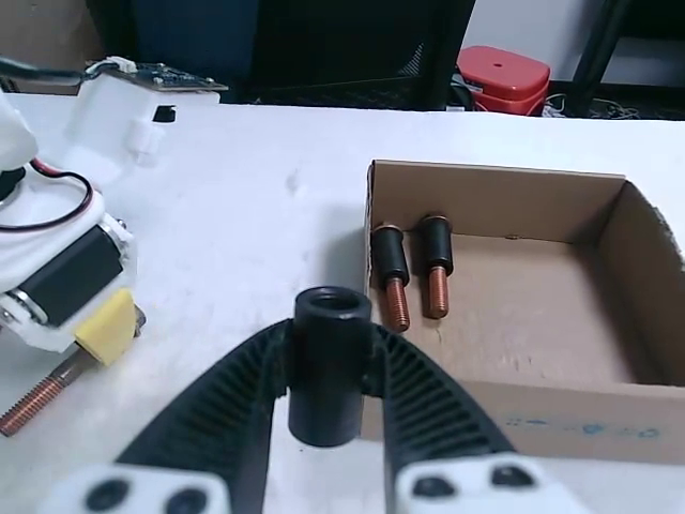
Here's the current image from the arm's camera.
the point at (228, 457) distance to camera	8 cm
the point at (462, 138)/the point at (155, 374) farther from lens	the point at (462, 138)
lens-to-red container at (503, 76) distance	145 cm
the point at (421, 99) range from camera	81 cm
